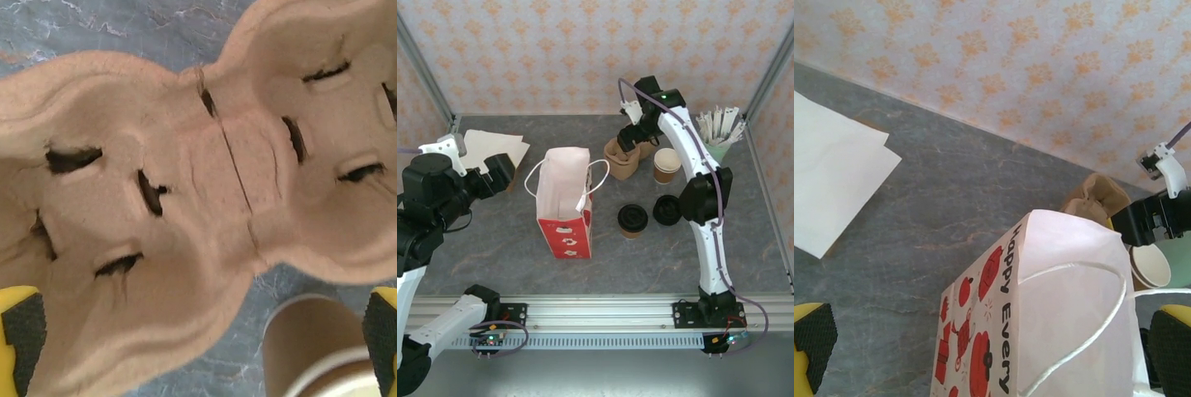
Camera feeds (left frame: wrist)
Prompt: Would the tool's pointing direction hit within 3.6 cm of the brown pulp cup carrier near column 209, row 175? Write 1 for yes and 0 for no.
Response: 1

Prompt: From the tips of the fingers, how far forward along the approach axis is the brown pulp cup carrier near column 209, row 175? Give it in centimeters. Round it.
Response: 4 cm

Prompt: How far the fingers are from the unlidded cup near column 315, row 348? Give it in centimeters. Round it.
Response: 10 cm

